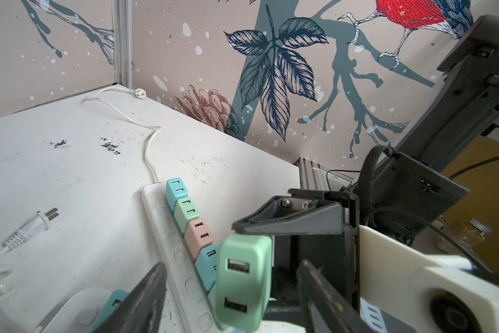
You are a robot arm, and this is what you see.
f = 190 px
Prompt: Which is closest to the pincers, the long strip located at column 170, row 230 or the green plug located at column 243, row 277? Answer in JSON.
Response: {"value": "green plug"}

